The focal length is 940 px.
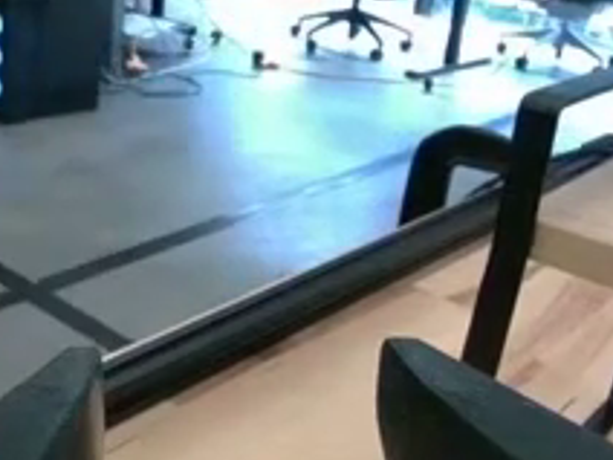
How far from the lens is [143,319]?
7.176ft

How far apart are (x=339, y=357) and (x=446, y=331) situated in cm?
7.5

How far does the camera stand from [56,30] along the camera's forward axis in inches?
129.57

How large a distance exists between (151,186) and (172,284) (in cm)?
70.5

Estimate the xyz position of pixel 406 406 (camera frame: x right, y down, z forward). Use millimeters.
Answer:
(10, 18, 99)

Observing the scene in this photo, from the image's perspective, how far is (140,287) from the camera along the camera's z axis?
234.3 cm

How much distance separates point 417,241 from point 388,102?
3663 millimetres

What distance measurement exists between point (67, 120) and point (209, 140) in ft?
1.807

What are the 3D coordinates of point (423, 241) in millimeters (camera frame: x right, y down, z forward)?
(71, 7, 613)

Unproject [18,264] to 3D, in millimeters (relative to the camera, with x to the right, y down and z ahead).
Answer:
(-747, 90, 2347)

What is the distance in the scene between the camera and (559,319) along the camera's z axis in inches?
22.19

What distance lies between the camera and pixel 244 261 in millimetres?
2558

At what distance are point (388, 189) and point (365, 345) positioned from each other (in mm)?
2769

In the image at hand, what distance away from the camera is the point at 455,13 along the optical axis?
4.465 metres

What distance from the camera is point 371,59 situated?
15.885 ft

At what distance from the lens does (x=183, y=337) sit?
441 millimetres

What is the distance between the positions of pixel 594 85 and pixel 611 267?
59 millimetres

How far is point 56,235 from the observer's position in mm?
2547
